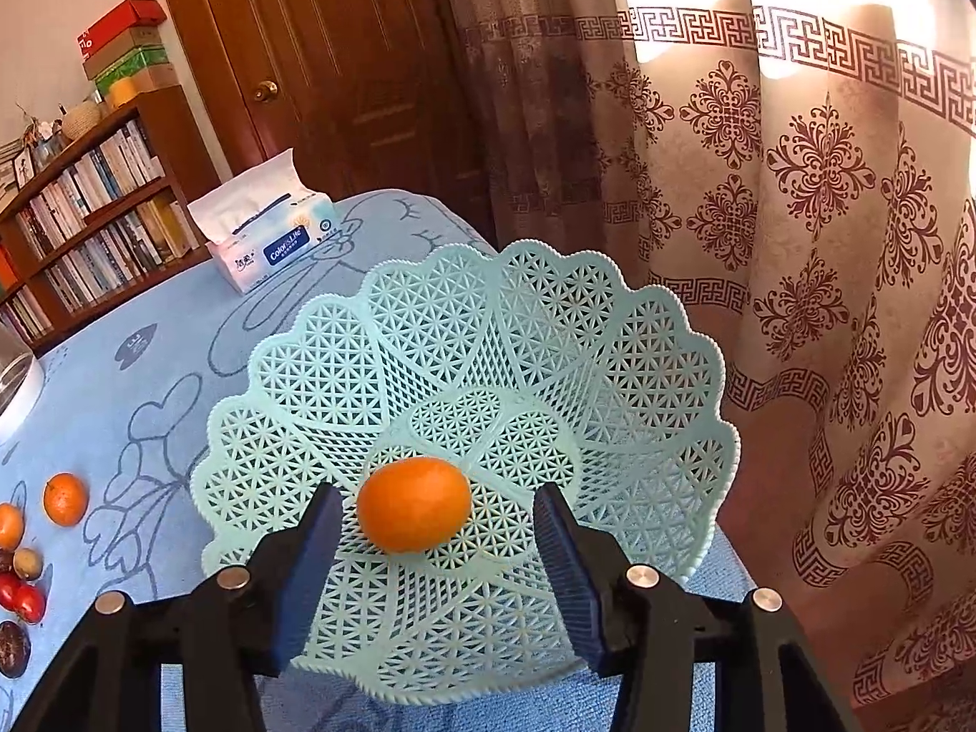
will need to grip the small orange, how wide is it
Report lengths in mm. Return JSON.
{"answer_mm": 44}
Distance, the mint lattice basket at column 582, row 358 to the small orange at column 414, row 504? Report lengths in mm. Return JSON.
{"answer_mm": 114}
